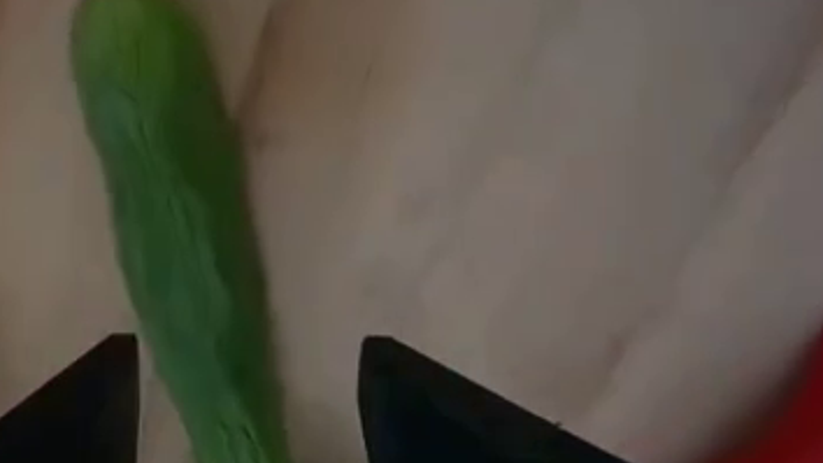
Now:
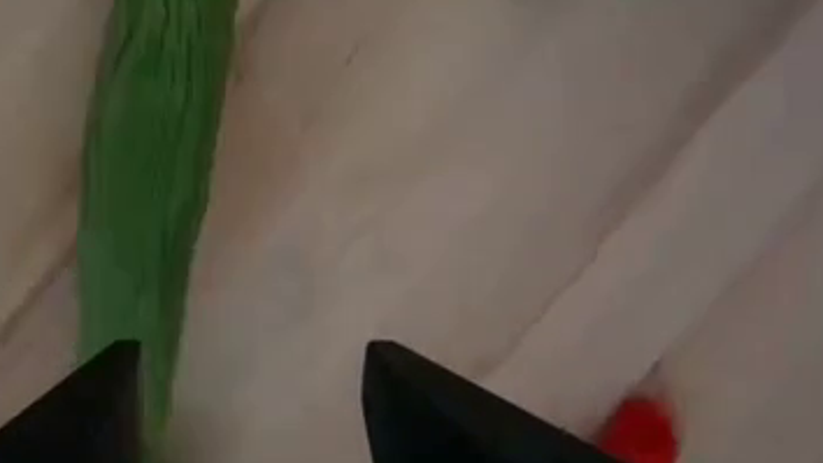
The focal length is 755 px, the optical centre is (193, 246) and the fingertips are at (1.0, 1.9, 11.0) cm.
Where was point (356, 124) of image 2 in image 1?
[396, 146]
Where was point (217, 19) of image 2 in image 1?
[194, 143]
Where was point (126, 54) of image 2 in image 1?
[125, 211]
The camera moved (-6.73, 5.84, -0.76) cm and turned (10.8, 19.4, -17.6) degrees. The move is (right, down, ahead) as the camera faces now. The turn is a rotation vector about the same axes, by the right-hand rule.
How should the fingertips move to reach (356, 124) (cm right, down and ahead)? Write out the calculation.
Match in image 1: (396, 146)
Lens distortion: small
Without the rotation = (396, 146) rotated by (-10.8, -19.4, 17.6) degrees = (137, 314)
Disparity in x = 137 − 356 = -219 px
Pixels from centre = 137 − 193 = -56 px
Depth = (focal length × move right − pixels from centre × move ahead) ÷ disparity = (755 × (-6.73) − (-56) × (-0.76)) ÷ (-219) = (-5081.15 − 42.56) ÷ (-219) = -5123.71 ÷ (-219) = 23.4 cm
Right of the camera = (x − centre x) × depth ÷ focal length = (356 − 193) × 23.4 ÷ 755 = 5.1 cm
Down from the camera = (y − centre y) × depth ÷ focal length = (124 − 246) × 23.4 ÷ 755 = -3.8 cm
From the fingertips = (right, down, depth) − fingertips = (5.1, -3.8, 23.4) − (1.0, 1.9, 11.0) = (4.1, -5.7, 12.4) cm
If I closed now, would that point be between the fingertips? no
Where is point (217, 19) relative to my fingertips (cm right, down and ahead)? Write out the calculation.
Match in image 1: (194, 143)
Lens distortion: small
Without the rotation = (194, 143) rotated by (-10.8, -19.4, 17.6) degrees = (-56, 248)
Disparity in x = -56 − 217 = -273 px
Pixels from centre = -56 − 193 = -249 px
Depth = (focal length × move right − pixels from centre × move ahead) ÷ disparity = (755 × (-6.73) − (-249) × (-0.76)) ÷ (-273) = (-5081.15 − 189.24) ÷ (-273) = -5270.39 ÷ (-273) = 19.3 cm
Right of the camera = (x − centre x) × depth ÷ focal length = (217 − 193) × 19.3 ÷ 755 = 0.6 cm
Down from the camera = (y − centre y) × depth ÷ focal length = (19 − 246) × 19.3 ÷ 755 = -5.8 cm
From the fingertips = (right, down, depth) − fingertips = (0.6, -5.8, 19.3) − (1.0, 1.9, 11.0) = (-0.4, -7.7, 8.3) cm
If I closed now, would that point be between the fingertips? no
